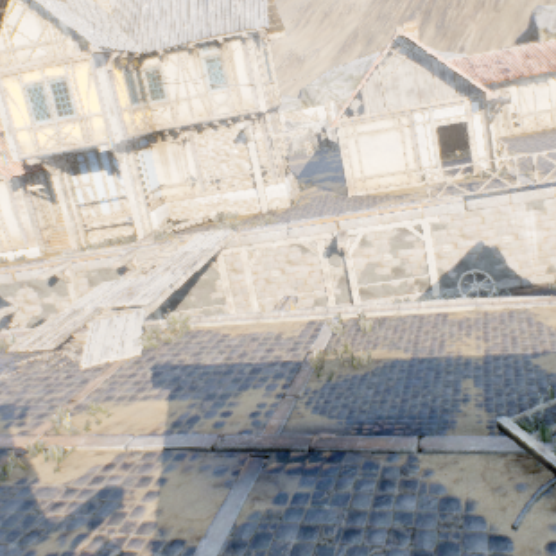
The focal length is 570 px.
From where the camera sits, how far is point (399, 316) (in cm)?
1136

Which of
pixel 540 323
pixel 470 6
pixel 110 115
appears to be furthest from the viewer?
pixel 470 6

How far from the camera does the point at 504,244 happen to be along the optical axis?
18797 mm

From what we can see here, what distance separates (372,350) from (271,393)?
1.95 meters

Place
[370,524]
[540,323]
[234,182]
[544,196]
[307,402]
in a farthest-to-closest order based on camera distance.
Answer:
1. [234,182]
2. [544,196]
3. [540,323]
4. [307,402]
5. [370,524]

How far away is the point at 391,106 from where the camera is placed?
68.9 ft

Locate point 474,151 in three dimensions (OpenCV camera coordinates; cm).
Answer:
(760, -492, 2117)

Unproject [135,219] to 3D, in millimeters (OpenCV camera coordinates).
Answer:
(-5270, -2317, 21806)

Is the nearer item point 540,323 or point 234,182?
point 540,323

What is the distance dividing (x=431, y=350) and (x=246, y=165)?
14.9 meters

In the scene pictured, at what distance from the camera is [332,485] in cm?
733

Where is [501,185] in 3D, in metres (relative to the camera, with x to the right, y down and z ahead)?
(7.86, -3.28, 19.37)

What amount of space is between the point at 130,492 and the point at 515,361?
5.82m

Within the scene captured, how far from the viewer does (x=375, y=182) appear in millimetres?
22272

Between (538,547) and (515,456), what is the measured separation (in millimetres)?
1329

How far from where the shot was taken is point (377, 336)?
10.8 metres

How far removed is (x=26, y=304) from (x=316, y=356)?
624 inches

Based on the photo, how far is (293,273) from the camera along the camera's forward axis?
2037 cm

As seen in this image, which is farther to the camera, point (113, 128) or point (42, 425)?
point (113, 128)

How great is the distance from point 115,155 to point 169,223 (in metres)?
3.37

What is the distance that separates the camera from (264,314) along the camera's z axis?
1274cm

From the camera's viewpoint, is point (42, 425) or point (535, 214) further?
point (535, 214)

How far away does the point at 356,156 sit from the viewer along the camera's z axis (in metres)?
22.0
